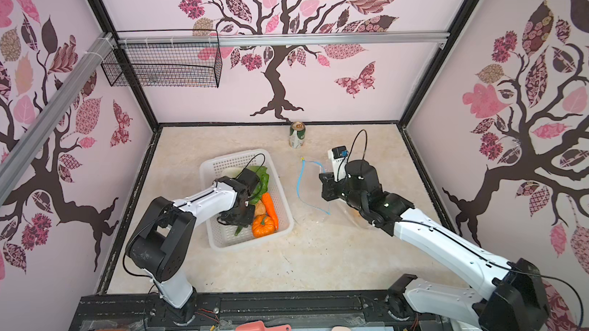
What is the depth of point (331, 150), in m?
0.720
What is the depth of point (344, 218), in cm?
93.7
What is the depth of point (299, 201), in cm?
82.9
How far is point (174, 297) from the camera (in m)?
0.602
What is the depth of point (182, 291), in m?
0.620
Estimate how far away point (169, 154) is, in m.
1.132
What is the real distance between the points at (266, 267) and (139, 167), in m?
0.707
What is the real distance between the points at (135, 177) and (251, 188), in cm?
61.9
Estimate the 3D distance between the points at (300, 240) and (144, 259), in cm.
55.1
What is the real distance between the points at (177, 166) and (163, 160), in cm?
7.2
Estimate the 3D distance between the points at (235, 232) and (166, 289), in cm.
34.4
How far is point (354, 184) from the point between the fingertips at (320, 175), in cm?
20.4
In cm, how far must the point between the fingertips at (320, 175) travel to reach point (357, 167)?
20.9
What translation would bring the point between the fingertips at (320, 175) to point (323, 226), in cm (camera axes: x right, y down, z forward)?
3.2, 19.0, 10.4
